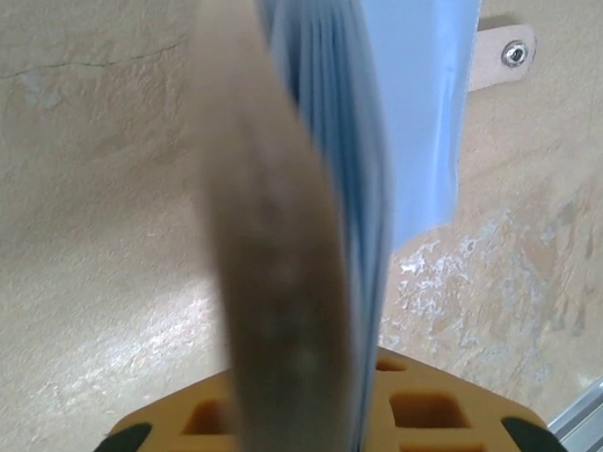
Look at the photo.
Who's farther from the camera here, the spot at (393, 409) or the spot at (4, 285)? the spot at (4, 285)
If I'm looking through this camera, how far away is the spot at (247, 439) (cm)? 6.2cm
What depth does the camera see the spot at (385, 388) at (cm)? 7.3cm
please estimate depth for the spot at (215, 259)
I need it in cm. 14.8cm
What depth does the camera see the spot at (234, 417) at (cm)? 7.3cm
